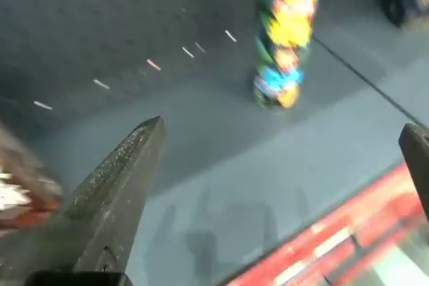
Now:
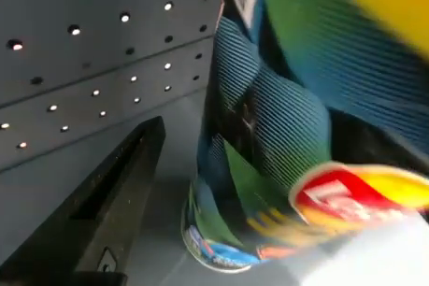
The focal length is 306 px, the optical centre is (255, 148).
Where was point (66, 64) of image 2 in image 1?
[208, 25]
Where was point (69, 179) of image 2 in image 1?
[205, 79]
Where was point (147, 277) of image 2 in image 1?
[238, 109]
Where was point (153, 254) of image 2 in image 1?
[240, 102]
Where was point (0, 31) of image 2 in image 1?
[195, 11]
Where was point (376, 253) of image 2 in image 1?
[348, 107]
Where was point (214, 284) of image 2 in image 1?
[266, 113]
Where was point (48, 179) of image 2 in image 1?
[197, 79]
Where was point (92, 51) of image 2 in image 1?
[216, 20]
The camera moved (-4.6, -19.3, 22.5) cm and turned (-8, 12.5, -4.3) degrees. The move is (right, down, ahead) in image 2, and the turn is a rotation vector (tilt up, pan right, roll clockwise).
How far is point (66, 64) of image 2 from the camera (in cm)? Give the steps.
Match in image 1: (208, 25)
Lens distortion: small
With the camera's turn undone = (208, 25) rotated by (8, -12.5, 4.3) degrees = (142, -44)
Disparity in y = -44 - 64 = -108 px
Pixels from centre = -44 - 148 = -192 px
Depth = (focal length · move down - pixels from centre · move ahead) / disparity = (306 · (-19.3) - (-192) · 22.5) / (-108) = (-5905.8 - (-4320)) / (-108) = -1585.8 / (-108) = 14.7 cm
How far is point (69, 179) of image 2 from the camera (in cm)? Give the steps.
Match in image 1: (205, 79)
Lens distortion: small
With the camera's turn undone = (205, 79) rotated by (8, -12.5, 4.3) degrees = (136, 20)
Disparity in y = 20 - 179 = -159 px
Pixels from centre = 20 - 148 = -128 px
Depth = (focal length · move down - pixels from centre · move ahead) / disparity = (306 · (-19.3) - (-128) · 22.5) / (-159) = (-5905.8 - (-2880)) / (-159) = -3025.8 / (-159) = 19.0 cm
